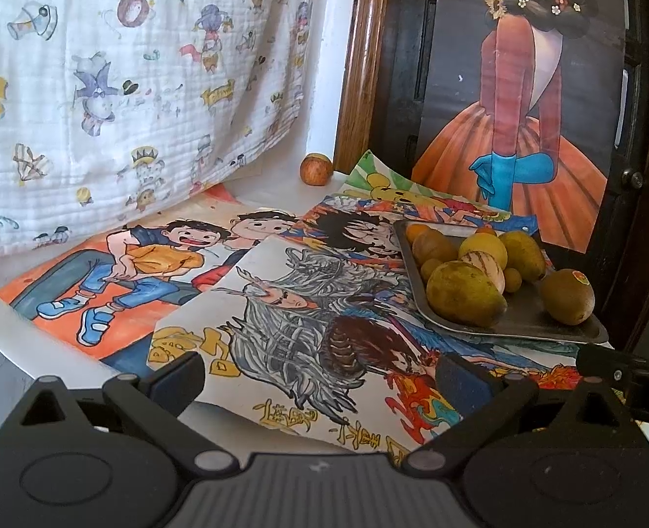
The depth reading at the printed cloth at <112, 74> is 25 cm.
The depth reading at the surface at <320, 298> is 30 cm.
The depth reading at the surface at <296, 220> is 50 cm.
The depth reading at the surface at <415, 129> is 94 cm.
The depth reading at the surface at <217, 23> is 35 cm.
